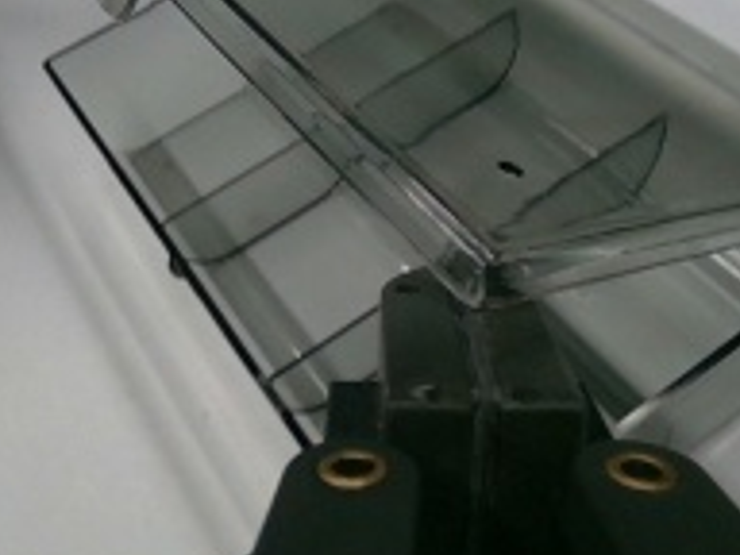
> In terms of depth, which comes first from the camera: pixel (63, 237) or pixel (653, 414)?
Should be pixel (653, 414).
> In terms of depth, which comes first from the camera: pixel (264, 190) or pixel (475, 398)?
Should be pixel (475, 398).
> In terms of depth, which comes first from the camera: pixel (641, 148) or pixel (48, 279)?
Should be pixel (641, 148).
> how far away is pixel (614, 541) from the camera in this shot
Approximately 6.3 centimetres.
